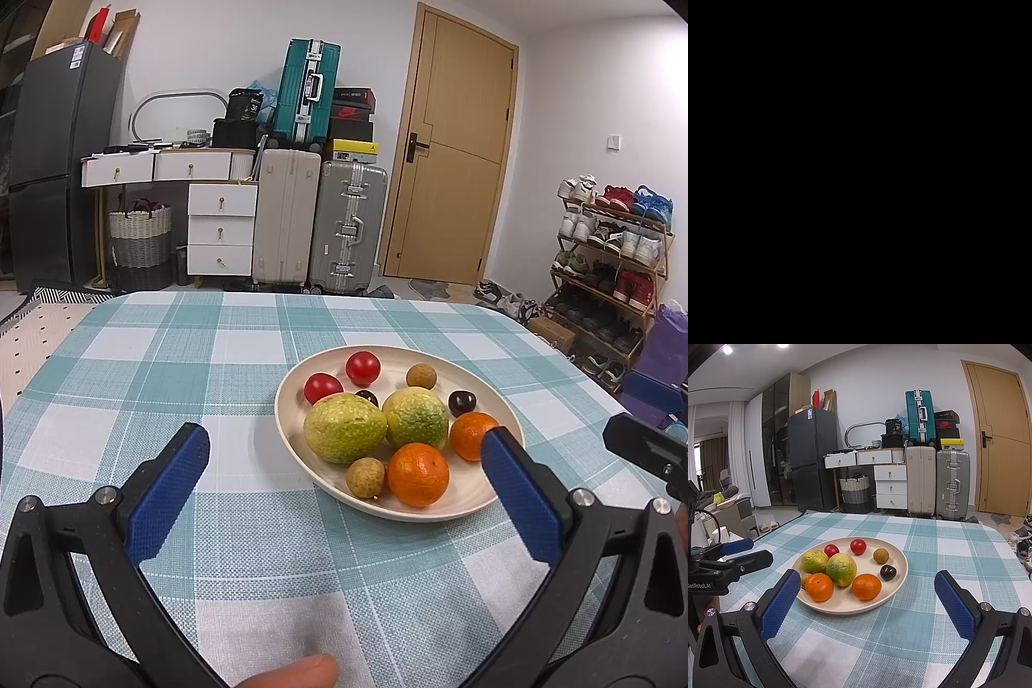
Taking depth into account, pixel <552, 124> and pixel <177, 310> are 280.9cm apart.
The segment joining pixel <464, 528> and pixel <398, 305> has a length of 43.7cm.
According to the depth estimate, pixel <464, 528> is 19.7cm from the camera.
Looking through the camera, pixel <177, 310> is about 43.8cm away.
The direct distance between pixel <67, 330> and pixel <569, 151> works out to 333.6cm.
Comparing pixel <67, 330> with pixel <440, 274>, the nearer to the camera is pixel <67, 330>.
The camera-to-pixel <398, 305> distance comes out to 58.3cm.
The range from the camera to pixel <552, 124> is 170.6cm.
